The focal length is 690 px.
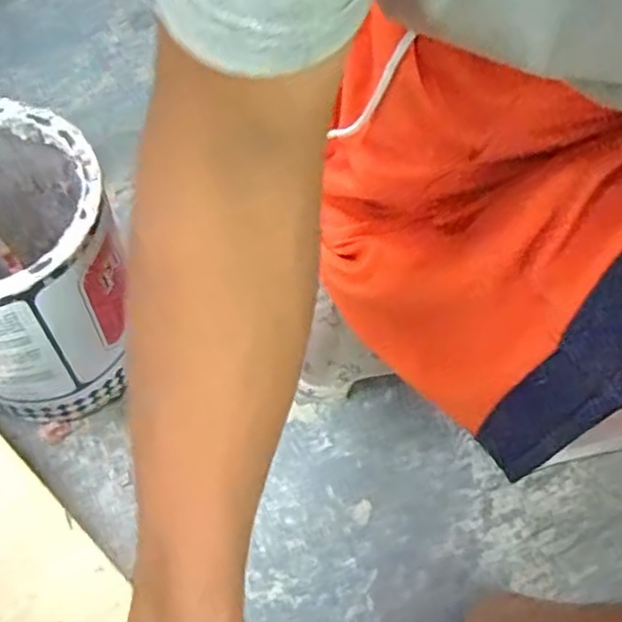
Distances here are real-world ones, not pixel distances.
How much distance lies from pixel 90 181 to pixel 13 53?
1.562 ft

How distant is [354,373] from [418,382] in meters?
0.134

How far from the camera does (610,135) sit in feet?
1.099

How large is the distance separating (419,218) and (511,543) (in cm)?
30.0

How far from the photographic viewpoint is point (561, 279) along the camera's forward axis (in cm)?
35.0

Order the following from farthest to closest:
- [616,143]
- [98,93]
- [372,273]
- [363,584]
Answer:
[98,93] > [363,584] > [372,273] > [616,143]

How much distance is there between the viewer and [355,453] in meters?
0.594

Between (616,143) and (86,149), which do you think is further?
(86,149)

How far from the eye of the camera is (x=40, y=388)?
52.2 cm

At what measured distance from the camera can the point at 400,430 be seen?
0.607 metres

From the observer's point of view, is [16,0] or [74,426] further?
[16,0]

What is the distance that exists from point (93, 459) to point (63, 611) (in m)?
0.133

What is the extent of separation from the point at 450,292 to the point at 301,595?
28.1 centimetres

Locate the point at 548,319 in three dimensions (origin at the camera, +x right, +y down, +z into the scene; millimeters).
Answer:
(121, 5, 359)

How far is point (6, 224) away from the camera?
60.1 cm

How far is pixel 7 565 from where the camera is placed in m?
0.487

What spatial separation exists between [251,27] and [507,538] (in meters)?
0.478

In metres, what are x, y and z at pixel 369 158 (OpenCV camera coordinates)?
(0.034, -0.090, 0.420)

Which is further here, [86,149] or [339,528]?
[339,528]

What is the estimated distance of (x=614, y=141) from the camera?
1.093 ft

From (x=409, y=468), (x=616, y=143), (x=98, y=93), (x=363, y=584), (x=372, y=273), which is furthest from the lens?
(x=98, y=93)

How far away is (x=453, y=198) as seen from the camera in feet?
1.339

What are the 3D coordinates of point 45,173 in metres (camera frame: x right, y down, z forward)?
(-0.215, -0.110, 0.553)
